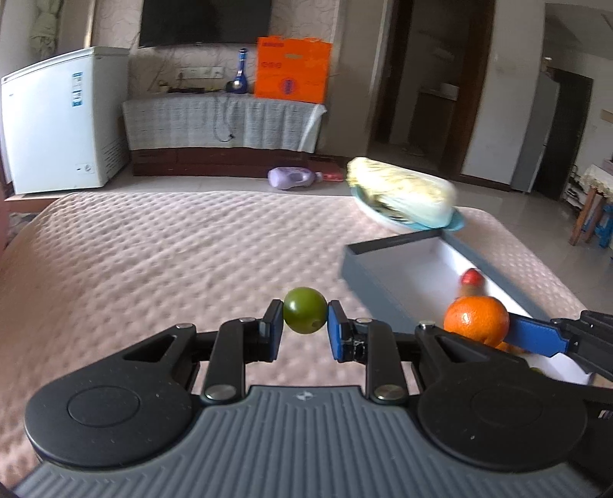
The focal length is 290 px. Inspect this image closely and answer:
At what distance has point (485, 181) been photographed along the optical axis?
2.529m

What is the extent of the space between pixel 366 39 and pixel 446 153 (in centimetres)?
144.8

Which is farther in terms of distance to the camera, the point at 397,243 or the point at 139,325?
the point at 397,243

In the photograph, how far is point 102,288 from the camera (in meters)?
0.254

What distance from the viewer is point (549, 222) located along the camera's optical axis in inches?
85.54

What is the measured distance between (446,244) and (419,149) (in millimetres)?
3245

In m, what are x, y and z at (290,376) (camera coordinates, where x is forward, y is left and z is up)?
(0.215, 0.013, -0.111)

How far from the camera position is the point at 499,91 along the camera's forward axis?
196.8 centimetres

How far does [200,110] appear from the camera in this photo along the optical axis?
1466mm

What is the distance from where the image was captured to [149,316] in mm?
241

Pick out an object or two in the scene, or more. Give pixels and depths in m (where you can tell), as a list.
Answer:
- small green fruit (305, 310): 0.147 m
- purple bottle (293, 178): 1.653 m
- white freezer (61, 119)
- mandarin (476, 321): 0.126 m

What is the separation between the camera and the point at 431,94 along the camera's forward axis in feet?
9.407

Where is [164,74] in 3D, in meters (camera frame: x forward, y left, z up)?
(1.622, 1.015, 1.190)

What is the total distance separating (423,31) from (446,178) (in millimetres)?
1941

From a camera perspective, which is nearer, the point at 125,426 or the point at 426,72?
the point at 125,426

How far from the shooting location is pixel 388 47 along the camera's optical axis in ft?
5.703

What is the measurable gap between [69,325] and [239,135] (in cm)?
156.8

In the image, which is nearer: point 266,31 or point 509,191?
point 266,31
